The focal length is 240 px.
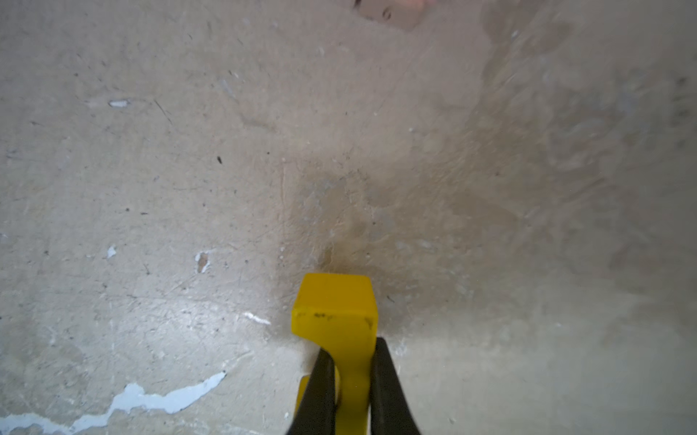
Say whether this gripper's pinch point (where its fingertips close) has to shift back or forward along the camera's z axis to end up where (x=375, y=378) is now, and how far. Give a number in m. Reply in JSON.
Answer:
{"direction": "back", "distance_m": 0.020}

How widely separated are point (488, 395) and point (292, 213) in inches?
5.69

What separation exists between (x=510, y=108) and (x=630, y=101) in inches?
2.71

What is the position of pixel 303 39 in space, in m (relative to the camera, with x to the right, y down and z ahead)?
(-0.019, -0.073, 0.108)

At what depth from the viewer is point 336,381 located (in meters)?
0.084

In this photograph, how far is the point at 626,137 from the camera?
131mm

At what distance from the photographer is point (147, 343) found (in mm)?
114

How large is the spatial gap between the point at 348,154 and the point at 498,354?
0.131 m

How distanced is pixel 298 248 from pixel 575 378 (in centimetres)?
17.7

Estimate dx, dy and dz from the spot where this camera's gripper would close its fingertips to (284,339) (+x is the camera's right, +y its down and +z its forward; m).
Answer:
(-0.030, 0.007, 0.027)

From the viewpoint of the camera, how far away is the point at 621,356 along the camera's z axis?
0.146m

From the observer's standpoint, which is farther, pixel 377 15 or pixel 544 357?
pixel 544 357

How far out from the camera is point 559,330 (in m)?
0.139

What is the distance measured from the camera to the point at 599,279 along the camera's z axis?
13.8 cm

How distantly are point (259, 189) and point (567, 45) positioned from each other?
0.165 meters

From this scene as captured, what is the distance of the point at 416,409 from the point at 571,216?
130 mm

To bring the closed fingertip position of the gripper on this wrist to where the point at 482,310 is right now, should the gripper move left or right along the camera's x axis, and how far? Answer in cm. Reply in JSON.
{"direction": "right", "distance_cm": 7.4}

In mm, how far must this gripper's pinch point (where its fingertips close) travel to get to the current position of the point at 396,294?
43

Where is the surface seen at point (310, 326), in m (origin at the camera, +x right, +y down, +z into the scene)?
(-0.012, 0.034, 0.080)

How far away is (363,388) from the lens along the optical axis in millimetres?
85

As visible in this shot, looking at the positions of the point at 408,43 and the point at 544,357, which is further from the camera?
the point at 544,357

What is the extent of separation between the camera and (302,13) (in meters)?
0.107

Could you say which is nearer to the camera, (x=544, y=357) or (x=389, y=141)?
(x=389, y=141)

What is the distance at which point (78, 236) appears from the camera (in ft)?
0.347

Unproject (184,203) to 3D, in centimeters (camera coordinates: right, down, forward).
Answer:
(-7.3, -0.6, 10.9)
